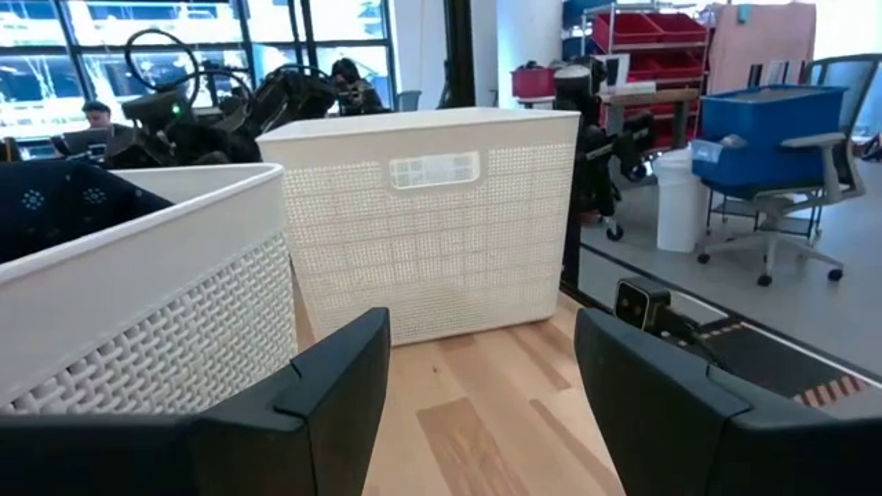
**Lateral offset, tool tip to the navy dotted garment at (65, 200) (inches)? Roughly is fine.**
For the navy dotted garment at (65, 200): 7 in to the left.

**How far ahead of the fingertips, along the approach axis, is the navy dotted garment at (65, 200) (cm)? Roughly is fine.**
Estimated 8 cm.

